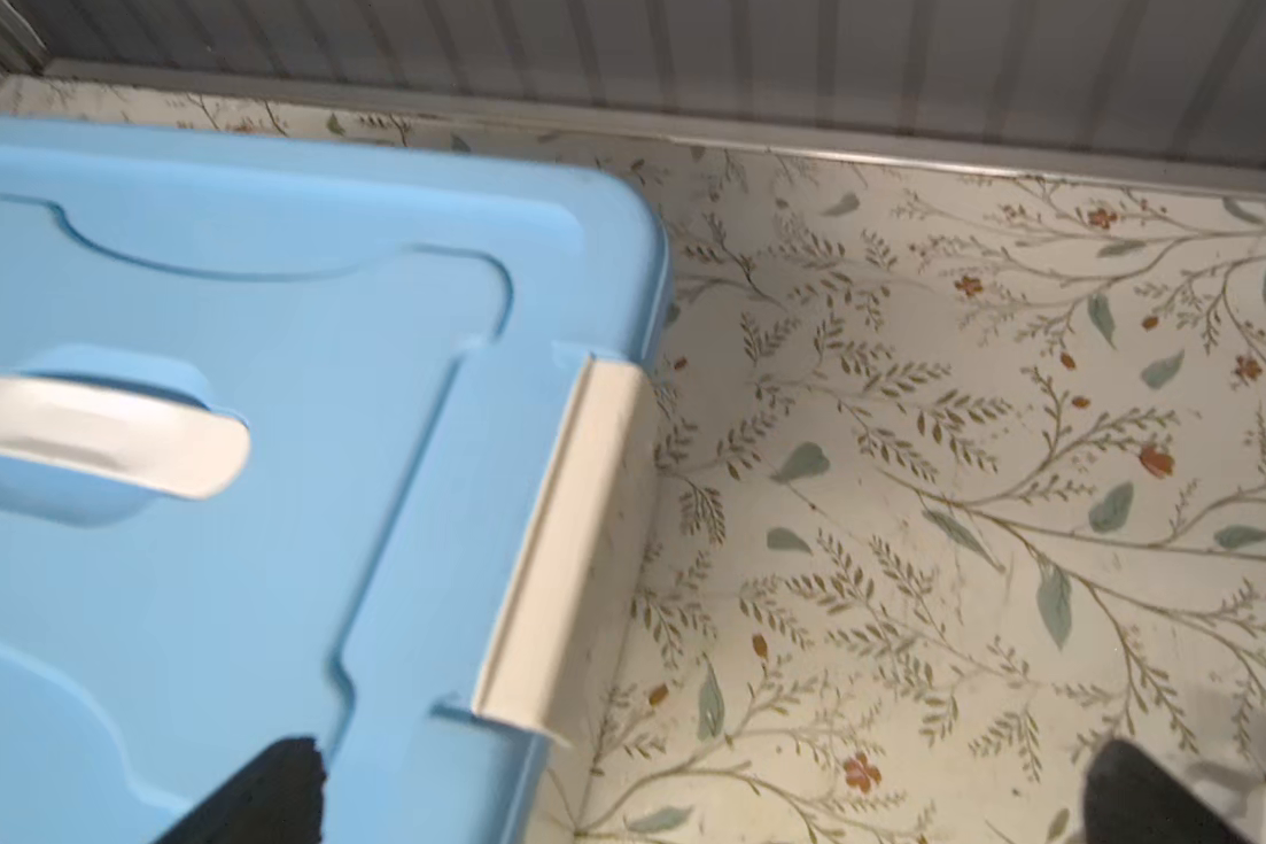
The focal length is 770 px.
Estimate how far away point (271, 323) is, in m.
0.254
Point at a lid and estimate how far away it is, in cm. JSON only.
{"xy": [90, 509], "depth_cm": 22.5}
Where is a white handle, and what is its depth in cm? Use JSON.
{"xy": [127, 436], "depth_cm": 23.5}
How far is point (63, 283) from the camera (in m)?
0.273
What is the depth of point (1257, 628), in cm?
33.6
